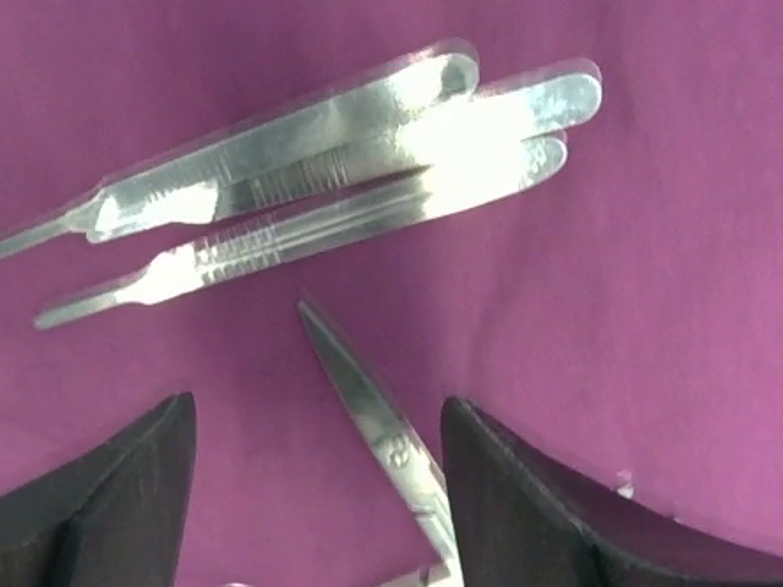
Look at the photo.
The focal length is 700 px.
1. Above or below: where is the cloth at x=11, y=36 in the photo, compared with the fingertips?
Above.
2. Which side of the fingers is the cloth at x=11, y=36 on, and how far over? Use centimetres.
left 6.7
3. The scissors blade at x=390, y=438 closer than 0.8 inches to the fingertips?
No.
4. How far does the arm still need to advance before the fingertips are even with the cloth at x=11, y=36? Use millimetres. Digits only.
61
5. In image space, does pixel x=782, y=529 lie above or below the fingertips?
Below.
